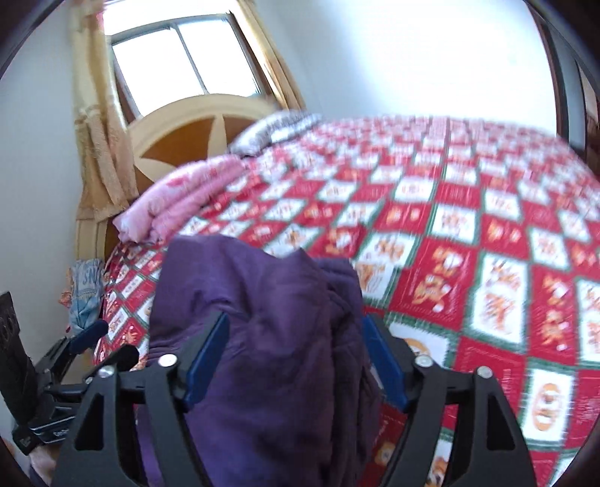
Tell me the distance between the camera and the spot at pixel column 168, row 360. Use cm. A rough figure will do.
7

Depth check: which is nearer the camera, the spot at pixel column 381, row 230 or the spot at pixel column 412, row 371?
spot at pixel column 412, row 371

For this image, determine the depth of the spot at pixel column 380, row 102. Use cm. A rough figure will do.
164

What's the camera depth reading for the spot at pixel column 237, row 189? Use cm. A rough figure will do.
73

